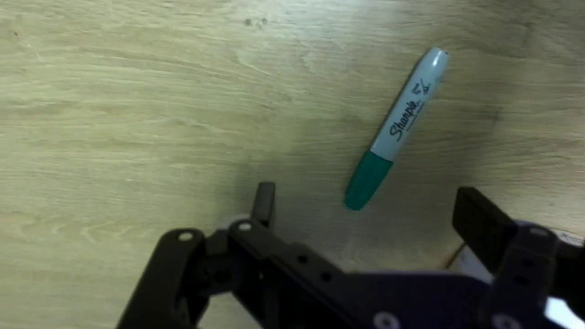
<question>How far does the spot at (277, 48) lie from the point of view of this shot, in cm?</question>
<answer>about 23.8 cm</answer>
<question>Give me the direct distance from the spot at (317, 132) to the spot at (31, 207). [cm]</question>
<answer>about 24.8 cm</answer>
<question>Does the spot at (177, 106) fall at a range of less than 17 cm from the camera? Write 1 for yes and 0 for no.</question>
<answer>0</answer>
